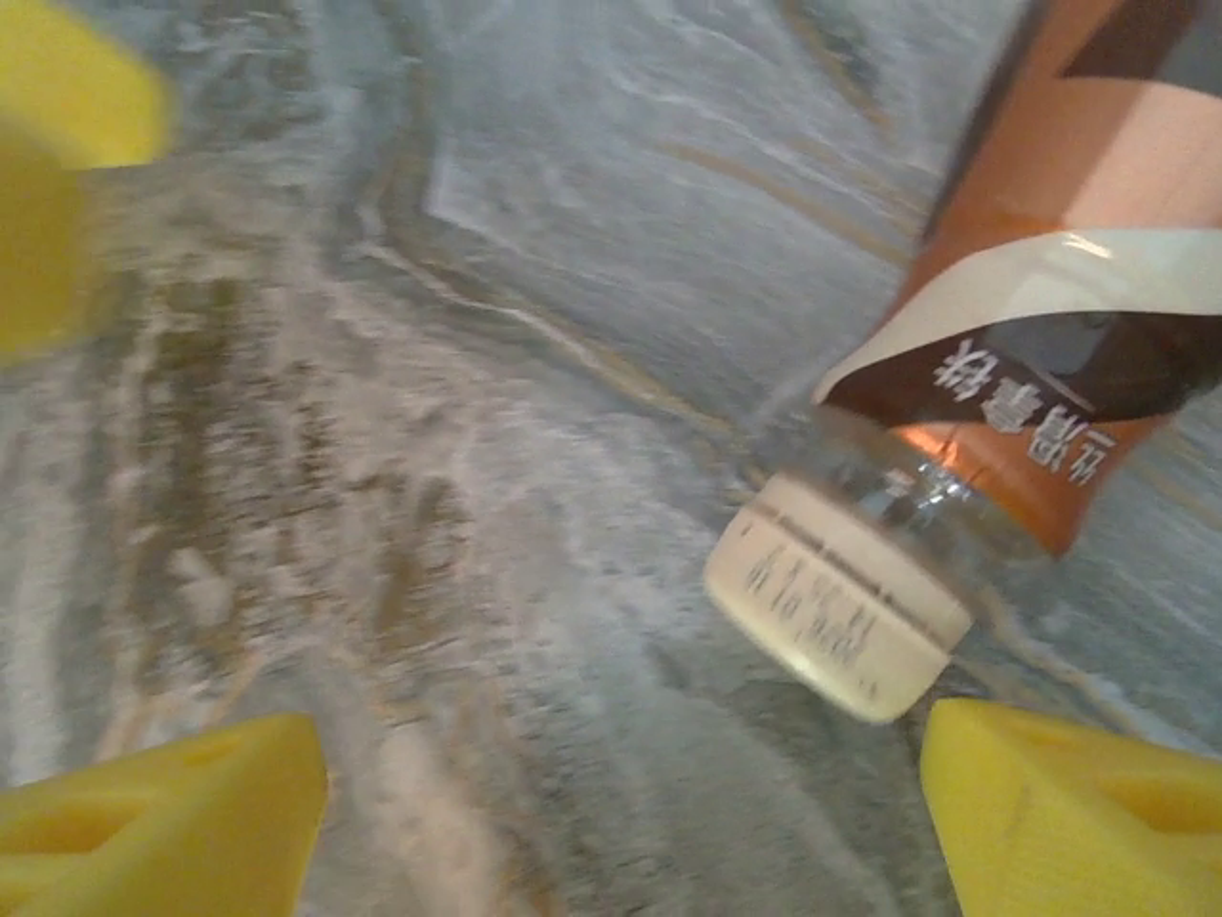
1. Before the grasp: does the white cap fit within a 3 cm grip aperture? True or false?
True
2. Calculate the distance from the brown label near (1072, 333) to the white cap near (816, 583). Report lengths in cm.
About 4.1 cm.
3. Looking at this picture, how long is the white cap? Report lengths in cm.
Roughly 3.2 cm at its longest.
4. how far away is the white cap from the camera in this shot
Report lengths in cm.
Depth: 9.2 cm.
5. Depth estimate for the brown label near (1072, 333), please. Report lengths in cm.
I'd say 8.5 cm.
